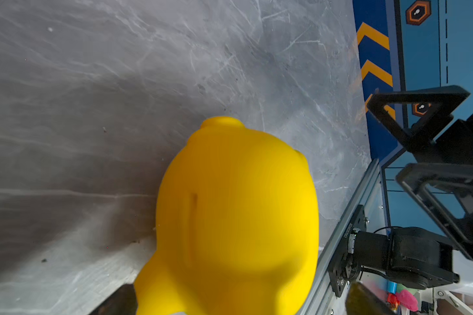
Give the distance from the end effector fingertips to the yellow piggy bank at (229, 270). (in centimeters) 1.2 centimeters
